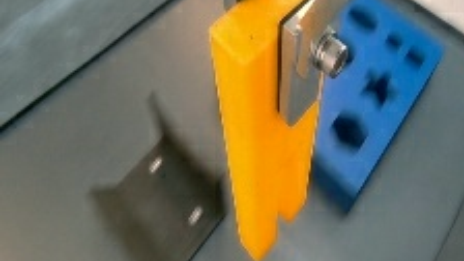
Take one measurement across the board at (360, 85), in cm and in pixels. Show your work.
Real size: about 23.0 cm
Opposite edges: (313, 164), (402, 17)
Size in pixels = sqrt((402 - 313)^2 + (164 - 17)^2) = 172 px
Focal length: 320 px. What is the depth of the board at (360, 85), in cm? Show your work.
Depth = focal length * real size / size in pixels = 320 * 23.0 / 172 = 42.8 cm
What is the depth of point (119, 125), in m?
0.450
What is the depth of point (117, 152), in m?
0.433
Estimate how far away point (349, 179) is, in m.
0.365
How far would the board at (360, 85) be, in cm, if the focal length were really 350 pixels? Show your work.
Depth = focal length * real size / size in pixels = 350 * 23.0 / 172 = 46.8 cm
